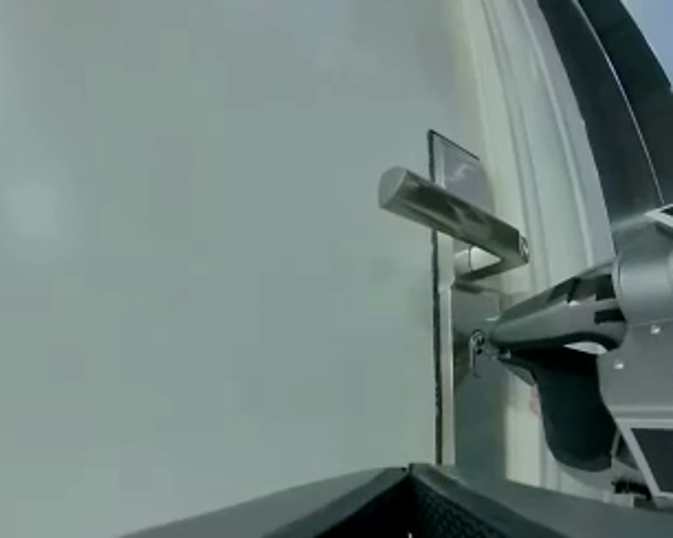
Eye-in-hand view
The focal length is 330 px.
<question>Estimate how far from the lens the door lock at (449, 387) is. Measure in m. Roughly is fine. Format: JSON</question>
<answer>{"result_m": 0.22}</answer>
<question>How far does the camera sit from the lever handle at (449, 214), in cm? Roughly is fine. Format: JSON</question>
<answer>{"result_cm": 18}</answer>
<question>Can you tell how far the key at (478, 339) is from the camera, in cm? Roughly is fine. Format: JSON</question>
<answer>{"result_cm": 24}</answer>
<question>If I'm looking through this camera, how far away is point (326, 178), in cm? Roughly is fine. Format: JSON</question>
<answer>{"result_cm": 23}</answer>
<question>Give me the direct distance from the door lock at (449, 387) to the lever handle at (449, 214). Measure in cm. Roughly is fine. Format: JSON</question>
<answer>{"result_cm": 13}</answer>
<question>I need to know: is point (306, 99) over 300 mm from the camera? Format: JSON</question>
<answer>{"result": false}</answer>
